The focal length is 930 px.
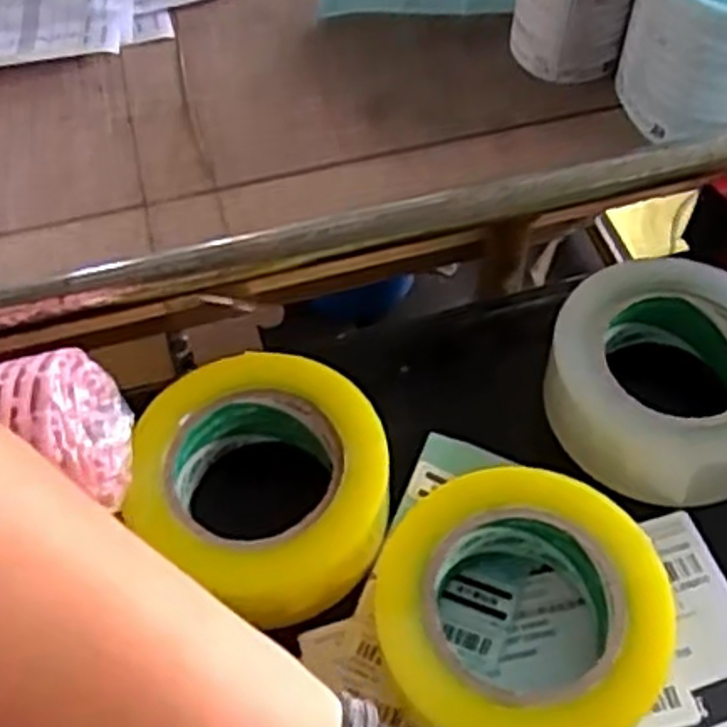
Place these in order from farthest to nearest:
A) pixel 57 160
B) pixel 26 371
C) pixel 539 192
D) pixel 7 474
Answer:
pixel 57 160 → pixel 539 192 → pixel 26 371 → pixel 7 474

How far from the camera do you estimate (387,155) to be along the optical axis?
1.875 ft

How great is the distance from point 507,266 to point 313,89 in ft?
0.592

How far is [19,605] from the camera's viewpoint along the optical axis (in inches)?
10.39

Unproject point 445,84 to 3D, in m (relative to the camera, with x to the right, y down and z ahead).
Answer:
(0.054, -0.183, 0.601)

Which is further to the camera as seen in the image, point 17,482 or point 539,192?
point 539,192

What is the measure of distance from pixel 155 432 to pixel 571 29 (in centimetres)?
35.0

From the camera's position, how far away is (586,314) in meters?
0.486

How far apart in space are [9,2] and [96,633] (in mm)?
520

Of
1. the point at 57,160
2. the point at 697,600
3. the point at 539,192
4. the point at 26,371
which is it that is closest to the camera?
the point at 26,371

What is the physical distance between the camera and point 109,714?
0.276 m

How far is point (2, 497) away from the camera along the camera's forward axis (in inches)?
10.57

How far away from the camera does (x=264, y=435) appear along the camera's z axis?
49.7 centimetres

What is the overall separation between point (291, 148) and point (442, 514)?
263 millimetres

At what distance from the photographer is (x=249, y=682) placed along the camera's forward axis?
11.76 inches

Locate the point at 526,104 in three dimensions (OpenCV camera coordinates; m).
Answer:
(0.105, -0.167, 0.592)

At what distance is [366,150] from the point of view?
0.572 meters

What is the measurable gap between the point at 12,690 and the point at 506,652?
23.9 cm

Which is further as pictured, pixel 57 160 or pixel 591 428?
pixel 57 160

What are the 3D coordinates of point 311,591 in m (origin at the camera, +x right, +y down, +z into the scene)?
(-0.023, 0.102, 0.426)

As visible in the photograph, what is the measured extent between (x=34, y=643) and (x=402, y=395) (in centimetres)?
37.1

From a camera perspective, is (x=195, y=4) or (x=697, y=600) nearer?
(x=697, y=600)

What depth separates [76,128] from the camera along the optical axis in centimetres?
58.8
